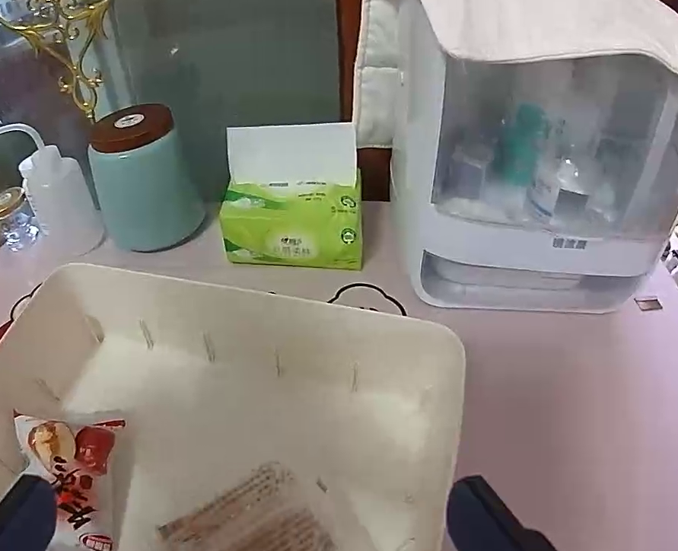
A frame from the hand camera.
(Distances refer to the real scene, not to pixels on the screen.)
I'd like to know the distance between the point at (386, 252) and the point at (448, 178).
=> 148 mm
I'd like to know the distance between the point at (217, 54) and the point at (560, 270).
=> 380 mm
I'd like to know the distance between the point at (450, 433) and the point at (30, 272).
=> 456 mm
